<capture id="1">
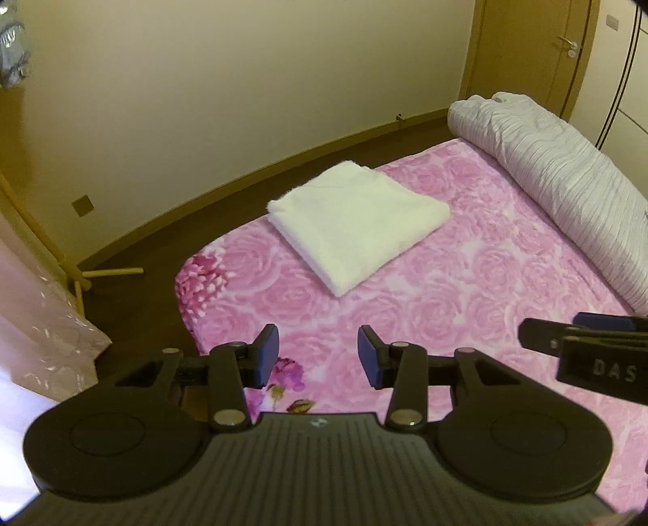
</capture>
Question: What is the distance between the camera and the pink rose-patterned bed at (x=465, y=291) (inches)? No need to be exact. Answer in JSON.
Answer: {"value_in": 21}

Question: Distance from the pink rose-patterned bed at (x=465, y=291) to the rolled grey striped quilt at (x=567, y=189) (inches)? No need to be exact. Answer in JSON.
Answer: {"value_in": 18}

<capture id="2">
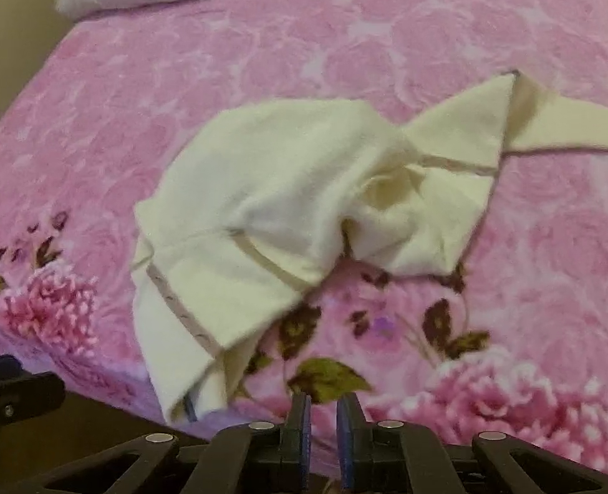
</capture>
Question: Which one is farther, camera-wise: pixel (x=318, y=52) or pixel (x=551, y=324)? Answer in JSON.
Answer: {"value": "pixel (x=318, y=52)"}

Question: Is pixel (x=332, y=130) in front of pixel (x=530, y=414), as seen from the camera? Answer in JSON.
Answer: {"value": false}

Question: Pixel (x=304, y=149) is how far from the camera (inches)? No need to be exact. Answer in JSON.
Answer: {"value_in": 18}

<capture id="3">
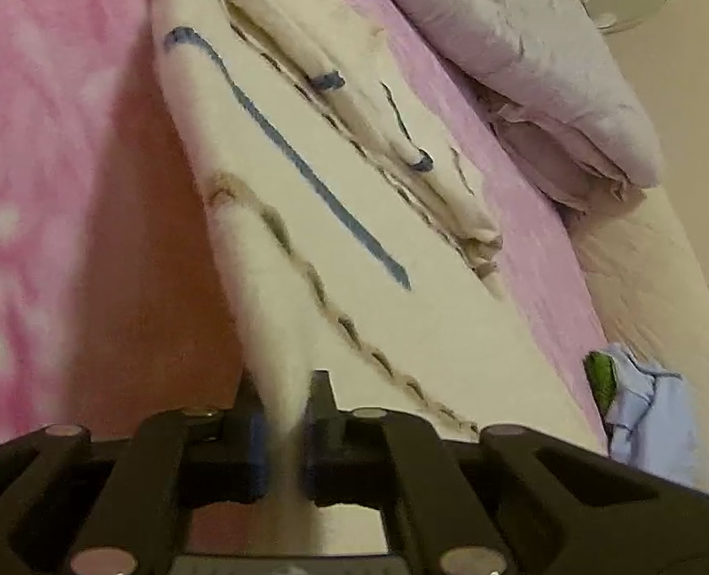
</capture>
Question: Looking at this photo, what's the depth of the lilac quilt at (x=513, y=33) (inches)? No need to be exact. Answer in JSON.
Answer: {"value_in": 39}

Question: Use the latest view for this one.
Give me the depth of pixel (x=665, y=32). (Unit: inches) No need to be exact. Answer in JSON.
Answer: {"value_in": 68}

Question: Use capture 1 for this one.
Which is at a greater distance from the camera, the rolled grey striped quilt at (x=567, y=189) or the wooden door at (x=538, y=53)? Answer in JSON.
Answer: {"value": "wooden door"}

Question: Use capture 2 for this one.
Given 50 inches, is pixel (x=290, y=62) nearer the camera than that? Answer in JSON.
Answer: {"value": true}

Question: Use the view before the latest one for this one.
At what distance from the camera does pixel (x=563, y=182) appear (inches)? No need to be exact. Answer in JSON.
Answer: {"value_in": 18}

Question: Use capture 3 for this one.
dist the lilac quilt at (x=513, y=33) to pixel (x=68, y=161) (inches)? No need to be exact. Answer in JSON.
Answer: {"value_in": 38}

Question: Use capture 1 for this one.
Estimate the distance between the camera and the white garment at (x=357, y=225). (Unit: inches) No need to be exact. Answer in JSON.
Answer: {"value_in": 23}

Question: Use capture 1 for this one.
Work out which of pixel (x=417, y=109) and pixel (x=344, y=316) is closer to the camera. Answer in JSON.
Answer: {"value": "pixel (x=344, y=316)"}

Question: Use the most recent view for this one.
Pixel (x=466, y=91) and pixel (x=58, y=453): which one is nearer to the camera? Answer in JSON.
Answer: {"value": "pixel (x=58, y=453)"}

